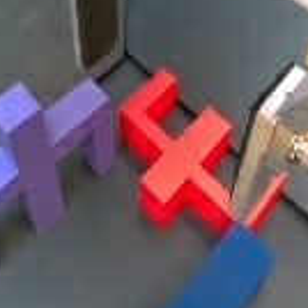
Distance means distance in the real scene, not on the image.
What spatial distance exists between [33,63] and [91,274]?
7.51 inches

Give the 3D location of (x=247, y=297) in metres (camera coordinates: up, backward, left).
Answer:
(-0.081, -0.266, -0.069)

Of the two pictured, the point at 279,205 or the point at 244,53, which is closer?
the point at 244,53

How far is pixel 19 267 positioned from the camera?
0.310m

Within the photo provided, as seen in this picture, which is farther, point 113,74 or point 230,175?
point 113,74

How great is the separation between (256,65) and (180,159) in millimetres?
91

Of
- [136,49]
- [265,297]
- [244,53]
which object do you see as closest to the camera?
[265,297]

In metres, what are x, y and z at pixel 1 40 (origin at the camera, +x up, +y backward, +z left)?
(0.086, -0.364, 0.155)

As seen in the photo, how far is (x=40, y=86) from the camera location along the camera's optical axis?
405 millimetres

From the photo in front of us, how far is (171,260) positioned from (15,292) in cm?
13.7

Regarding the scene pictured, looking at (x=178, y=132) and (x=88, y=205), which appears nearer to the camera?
(x=88, y=205)

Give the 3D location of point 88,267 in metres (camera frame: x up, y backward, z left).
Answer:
(-0.076, -0.313, 0.058)

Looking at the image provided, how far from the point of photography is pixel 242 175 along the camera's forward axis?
136 mm

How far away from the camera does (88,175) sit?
1.191 feet

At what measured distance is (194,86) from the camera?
0.385 m

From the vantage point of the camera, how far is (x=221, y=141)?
356mm

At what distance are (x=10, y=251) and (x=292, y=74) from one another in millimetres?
276

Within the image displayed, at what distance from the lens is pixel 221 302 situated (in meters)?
0.264

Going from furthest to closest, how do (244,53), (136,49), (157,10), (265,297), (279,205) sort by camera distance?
(136,49) > (157,10) > (279,205) > (244,53) > (265,297)

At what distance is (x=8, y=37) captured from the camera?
36.9cm

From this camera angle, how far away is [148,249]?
1.062 feet

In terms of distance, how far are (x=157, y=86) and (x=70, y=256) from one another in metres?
0.159

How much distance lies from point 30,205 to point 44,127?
0.059 m
